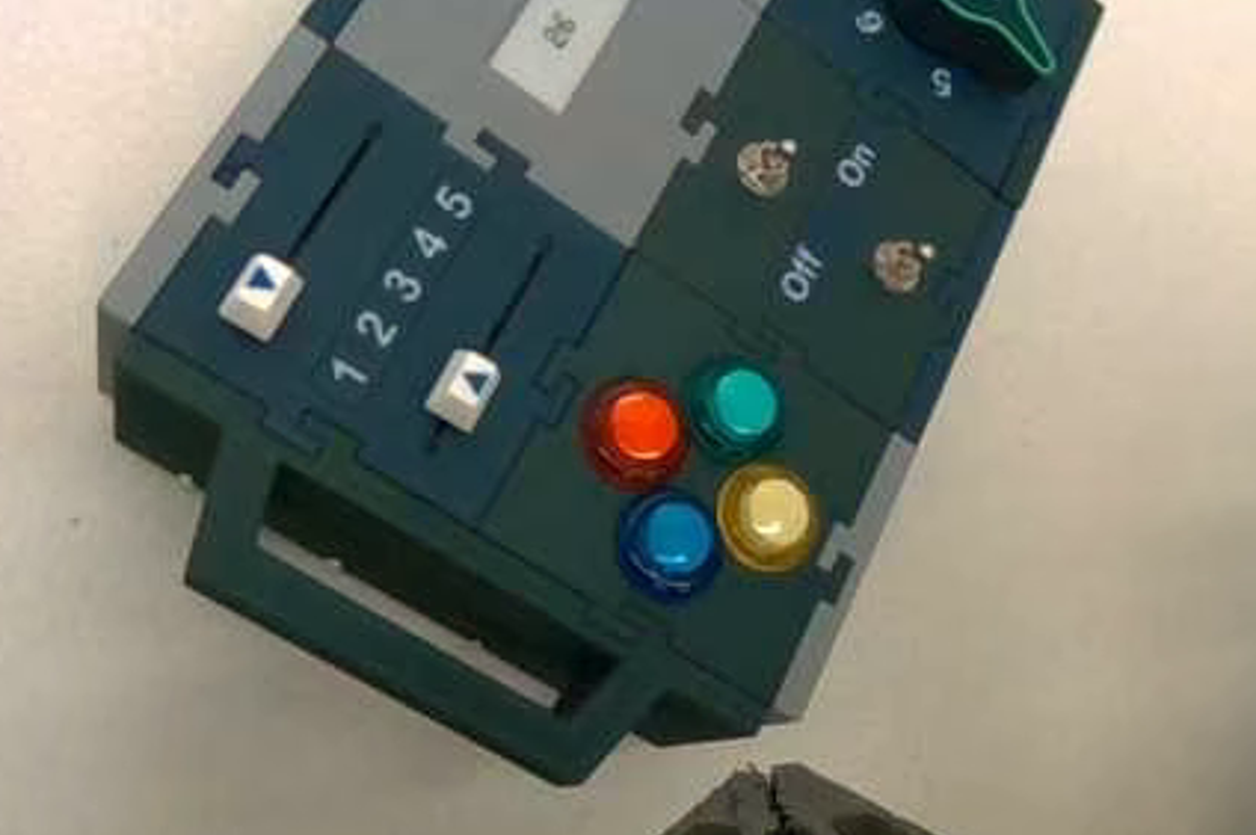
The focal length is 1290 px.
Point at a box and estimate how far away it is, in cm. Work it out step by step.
Location: (590, 324)
Opposite edges: (242, 94), (941, 396)
Apparent span = sqrt((941 - 242)**2 + (396 - 94)**2) = 761 px
Real span ~ 22.9 cm
Depth = focal length * real span / apparent span = 1290 * 22.9 / 761 = 38.8 cm
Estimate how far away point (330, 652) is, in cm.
33.5
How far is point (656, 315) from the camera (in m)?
0.39
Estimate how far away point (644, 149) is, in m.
0.39
